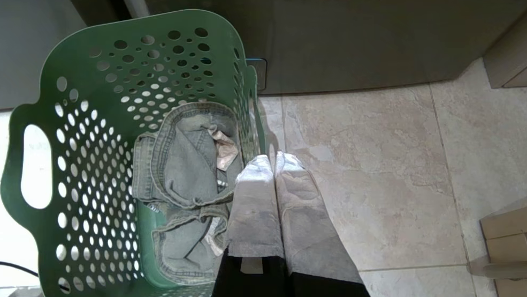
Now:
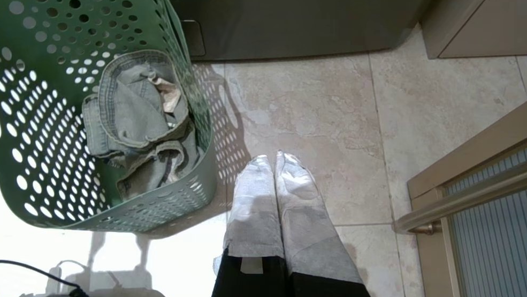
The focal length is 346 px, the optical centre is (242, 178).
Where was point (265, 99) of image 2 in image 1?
[325, 134]
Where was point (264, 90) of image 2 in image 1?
[324, 124]
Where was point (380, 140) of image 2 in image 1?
[448, 175]
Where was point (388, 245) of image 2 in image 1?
[465, 288]
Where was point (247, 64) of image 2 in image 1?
[304, 97]
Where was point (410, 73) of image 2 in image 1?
[474, 103]
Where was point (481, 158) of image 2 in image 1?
out of view
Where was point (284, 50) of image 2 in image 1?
[347, 84]
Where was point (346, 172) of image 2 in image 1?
[415, 211]
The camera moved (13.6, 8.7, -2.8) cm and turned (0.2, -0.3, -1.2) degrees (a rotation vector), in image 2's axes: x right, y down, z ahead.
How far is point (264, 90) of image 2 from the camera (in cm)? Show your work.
Same point in image 1: (324, 124)
Lens distortion: small
With the camera's turn undone = (324, 124) rotated by (-0.2, 0.3, 1.2) degrees = (327, 127)
Shift in x = 327 − 264 = 63 px
Pixels from centre = 327 − 242 = 85 px
Depth = (focal length × move right − pixels from centre × move ahead) / shift = (346 × 13.6 − 85 × (-2.8)) / 63 = (4705.6 − (-238)) / 63 = 4943.6 / 63 = 78.5 cm
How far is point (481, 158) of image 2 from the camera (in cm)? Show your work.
Same point in image 1: out of view, so can't triangulate
Estimated depth ≈ 47.3 cm
